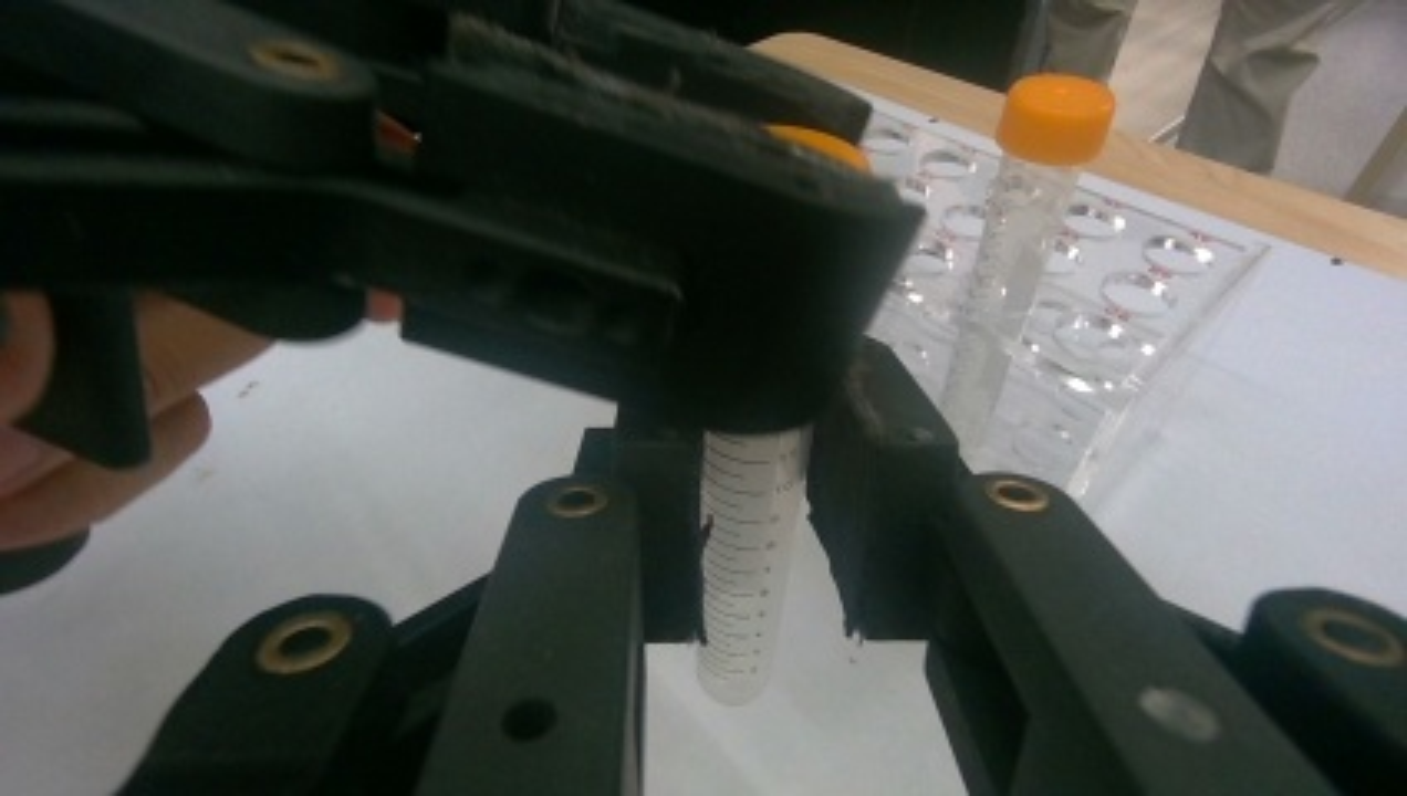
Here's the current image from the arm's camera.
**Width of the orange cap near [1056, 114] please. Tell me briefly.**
I'd estimate 2.0 cm.

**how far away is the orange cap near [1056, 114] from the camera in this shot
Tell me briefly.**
It's roughly 14.1 cm from the lens.

